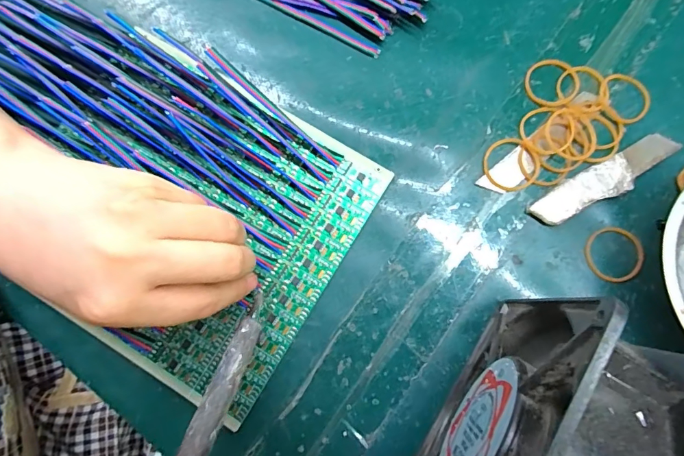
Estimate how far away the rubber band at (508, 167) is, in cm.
24.8
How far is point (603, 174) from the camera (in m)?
0.243
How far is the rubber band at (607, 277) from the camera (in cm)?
23.7
